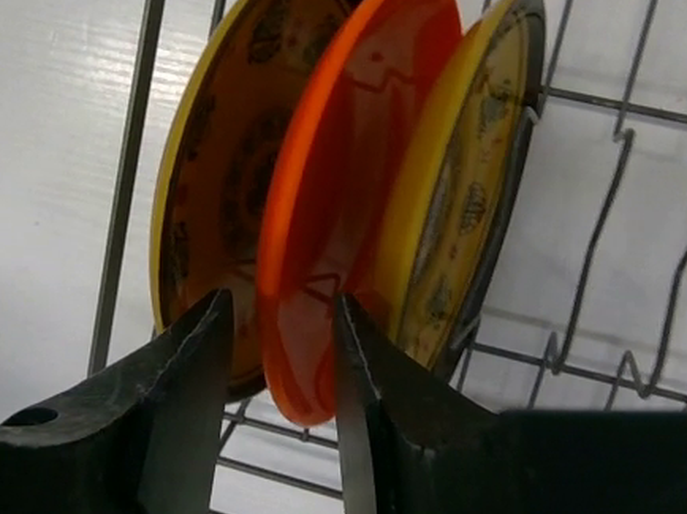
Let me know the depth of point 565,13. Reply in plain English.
The distance between the lens and point 565,13 is 257 mm.
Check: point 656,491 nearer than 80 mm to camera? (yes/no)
yes
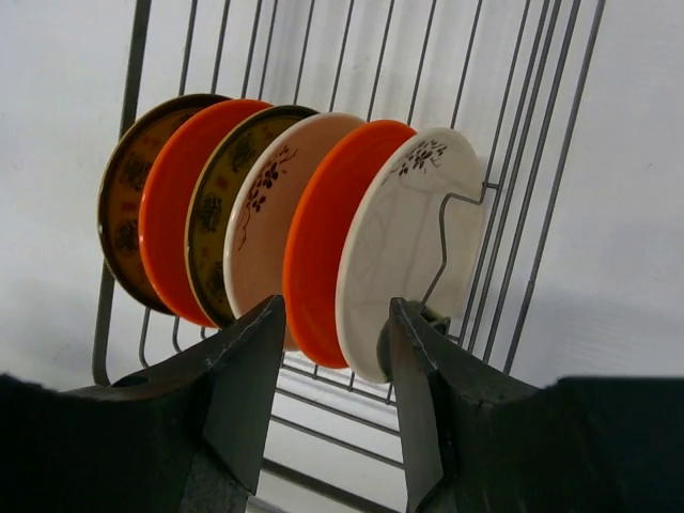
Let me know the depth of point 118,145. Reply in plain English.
The distance between the lens and point 118,145 is 228 mm.
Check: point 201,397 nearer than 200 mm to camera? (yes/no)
yes
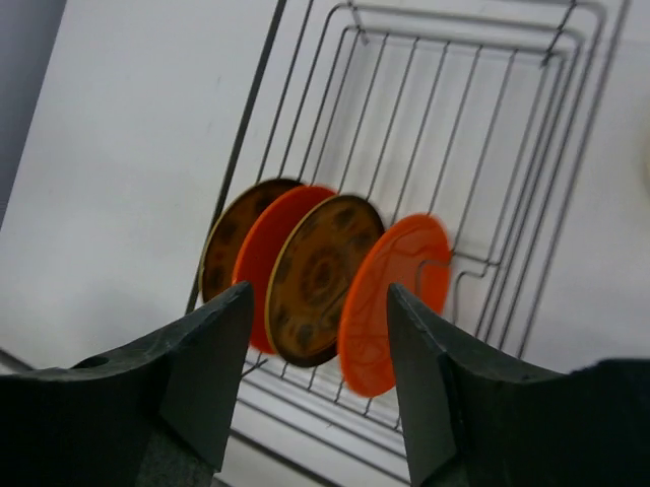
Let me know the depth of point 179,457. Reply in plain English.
The distance between the lens and point 179,457 is 82 mm.
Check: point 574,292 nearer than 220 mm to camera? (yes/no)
no
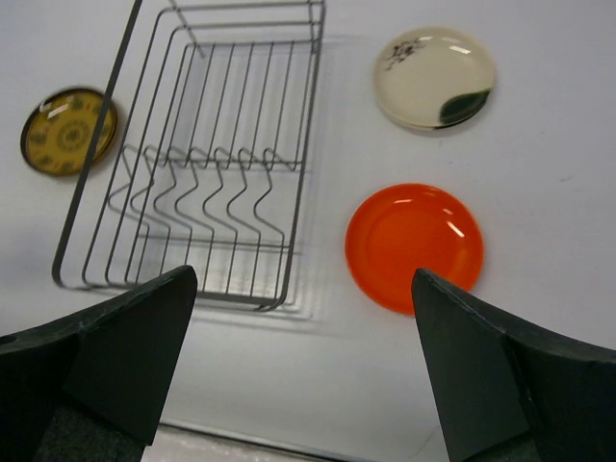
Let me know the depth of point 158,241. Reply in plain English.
The distance between the lens and point 158,241 is 495 mm.
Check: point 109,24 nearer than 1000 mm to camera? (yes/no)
yes
